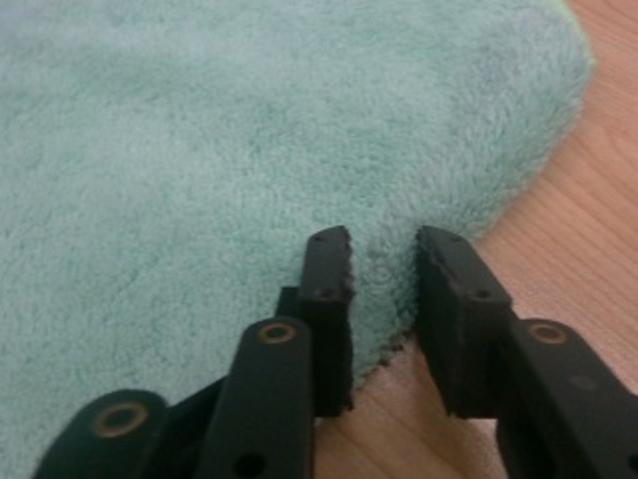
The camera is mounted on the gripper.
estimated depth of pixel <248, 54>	14.3 cm.
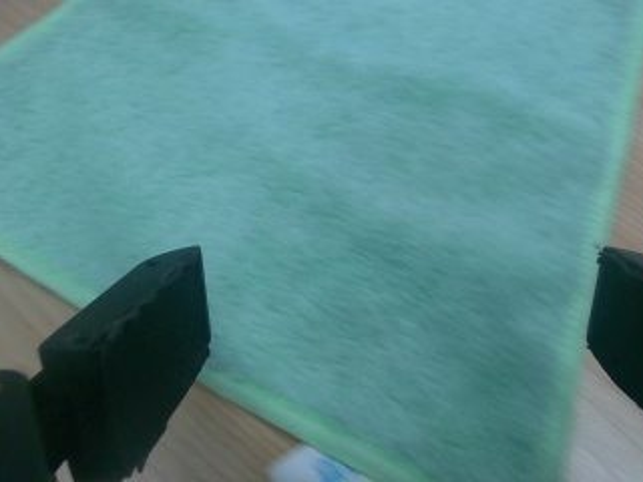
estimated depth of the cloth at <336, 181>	15.5 cm.
